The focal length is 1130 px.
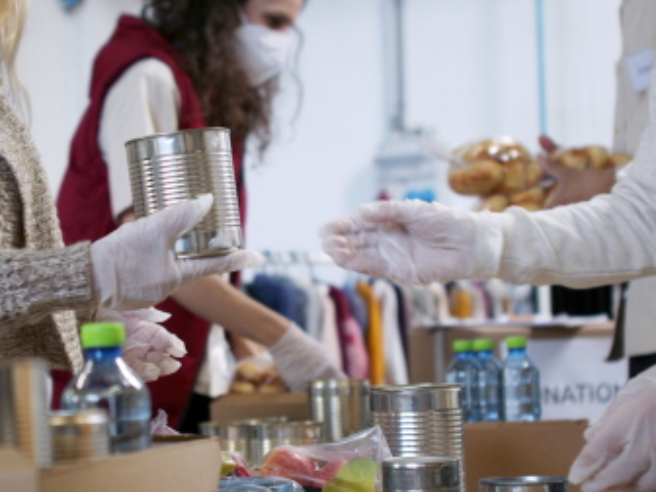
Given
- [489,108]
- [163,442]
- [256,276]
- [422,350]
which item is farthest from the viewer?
[489,108]

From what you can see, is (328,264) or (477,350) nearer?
(477,350)

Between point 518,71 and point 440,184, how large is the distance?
2.26 ft

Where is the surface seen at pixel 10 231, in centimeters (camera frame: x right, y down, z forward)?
(-38, -2, 135)

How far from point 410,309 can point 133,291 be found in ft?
12.9

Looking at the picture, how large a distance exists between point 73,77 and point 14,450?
18.6 feet

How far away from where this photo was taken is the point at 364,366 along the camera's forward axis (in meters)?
4.86

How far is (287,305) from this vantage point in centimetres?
464

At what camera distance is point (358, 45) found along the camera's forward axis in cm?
601

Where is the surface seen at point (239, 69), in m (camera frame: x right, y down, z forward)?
(-0.22, -0.43, 2.75)

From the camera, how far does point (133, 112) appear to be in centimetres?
235

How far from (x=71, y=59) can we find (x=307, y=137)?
138 cm

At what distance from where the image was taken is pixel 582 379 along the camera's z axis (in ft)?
10.7

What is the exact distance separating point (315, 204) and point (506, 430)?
171 inches

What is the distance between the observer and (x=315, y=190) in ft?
19.8

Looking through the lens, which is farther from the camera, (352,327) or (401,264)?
(352,327)

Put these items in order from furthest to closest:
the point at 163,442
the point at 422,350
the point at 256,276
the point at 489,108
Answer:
the point at 489,108
the point at 256,276
the point at 422,350
the point at 163,442

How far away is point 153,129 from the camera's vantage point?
2.38m

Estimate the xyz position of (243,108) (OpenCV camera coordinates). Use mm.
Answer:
(-211, -341, 2787)

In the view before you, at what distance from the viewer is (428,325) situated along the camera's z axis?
3.35 metres

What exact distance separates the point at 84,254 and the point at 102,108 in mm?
1317

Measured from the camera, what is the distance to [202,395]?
2797 millimetres

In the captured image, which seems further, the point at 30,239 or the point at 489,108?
the point at 489,108
